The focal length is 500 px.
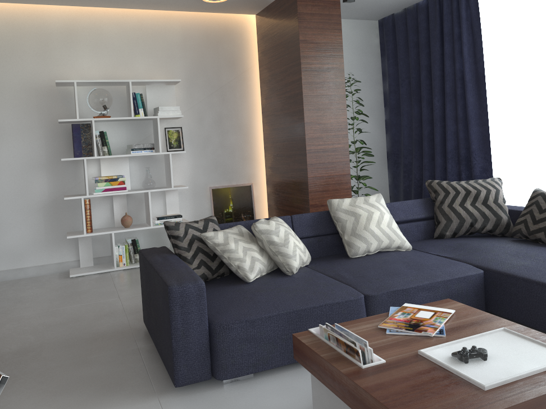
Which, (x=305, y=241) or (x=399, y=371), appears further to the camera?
(x=305, y=241)

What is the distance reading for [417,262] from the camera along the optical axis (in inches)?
123

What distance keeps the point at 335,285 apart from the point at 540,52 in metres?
2.87

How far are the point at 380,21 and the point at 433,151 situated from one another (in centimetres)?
179

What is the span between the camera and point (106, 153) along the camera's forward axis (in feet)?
15.6

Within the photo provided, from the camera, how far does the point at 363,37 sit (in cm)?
584

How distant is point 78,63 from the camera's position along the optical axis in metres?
4.77

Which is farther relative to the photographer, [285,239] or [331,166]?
[331,166]

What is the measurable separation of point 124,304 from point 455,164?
3.44m

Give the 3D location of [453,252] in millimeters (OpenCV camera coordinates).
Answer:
(1217, 319, 3381)

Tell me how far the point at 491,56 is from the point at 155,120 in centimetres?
328

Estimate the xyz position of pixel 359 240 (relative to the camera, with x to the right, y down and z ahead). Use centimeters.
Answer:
(57, 24, 333)

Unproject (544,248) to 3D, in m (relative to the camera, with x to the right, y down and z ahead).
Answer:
(1.74, 0.28, 3.22)

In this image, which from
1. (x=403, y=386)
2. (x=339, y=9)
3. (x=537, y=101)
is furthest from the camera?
(x=339, y=9)

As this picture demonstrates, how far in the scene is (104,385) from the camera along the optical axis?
248cm

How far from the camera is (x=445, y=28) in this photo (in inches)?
192

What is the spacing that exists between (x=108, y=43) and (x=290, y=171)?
223 cm

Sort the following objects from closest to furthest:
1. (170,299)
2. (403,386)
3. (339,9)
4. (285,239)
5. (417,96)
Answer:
(403,386), (170,299), (285,239), (339,9), (417,96)

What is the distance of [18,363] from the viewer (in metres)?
2.81

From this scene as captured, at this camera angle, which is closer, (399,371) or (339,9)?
(399,371)

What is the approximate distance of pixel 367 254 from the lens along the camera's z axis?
133 inches

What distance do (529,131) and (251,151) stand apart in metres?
2.78

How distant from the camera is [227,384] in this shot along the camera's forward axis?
2.41m
